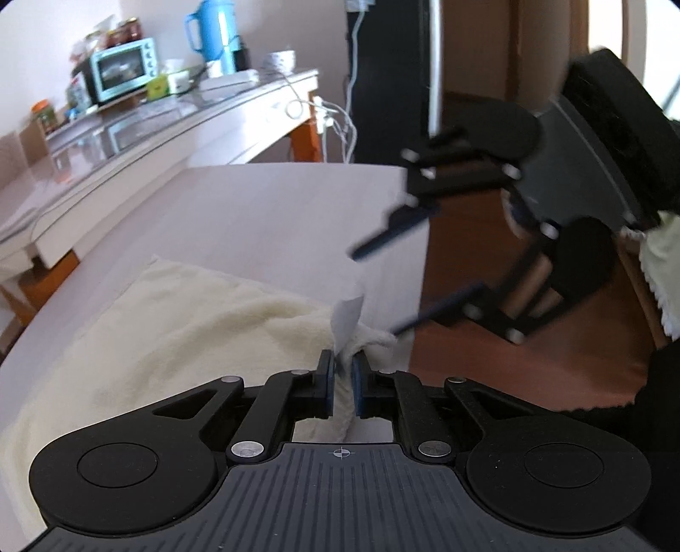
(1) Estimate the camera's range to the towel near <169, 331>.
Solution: Approx. 8.4in
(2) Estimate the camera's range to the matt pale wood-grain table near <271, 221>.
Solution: Approx. 12.3in
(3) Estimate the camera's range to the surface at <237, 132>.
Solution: Approx. 22.6in
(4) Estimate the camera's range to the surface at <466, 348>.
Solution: Approx. 38.9in
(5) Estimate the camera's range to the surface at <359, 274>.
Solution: Approx. 9.6in
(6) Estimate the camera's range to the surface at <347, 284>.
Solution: Approx. 9.4in
